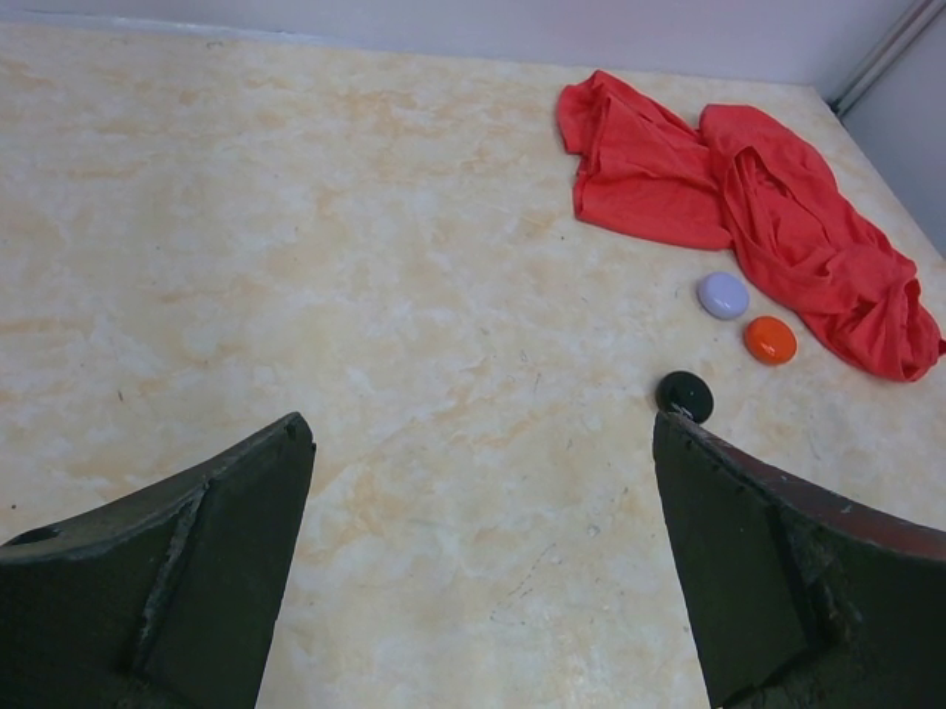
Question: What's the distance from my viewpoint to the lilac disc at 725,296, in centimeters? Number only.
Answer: 54.4

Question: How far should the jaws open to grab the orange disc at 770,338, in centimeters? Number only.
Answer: 4.7

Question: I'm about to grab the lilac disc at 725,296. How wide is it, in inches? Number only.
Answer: 1.9

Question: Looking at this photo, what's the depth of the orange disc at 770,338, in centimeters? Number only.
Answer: 53.2

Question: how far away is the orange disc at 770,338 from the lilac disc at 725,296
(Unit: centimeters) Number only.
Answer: 5.7

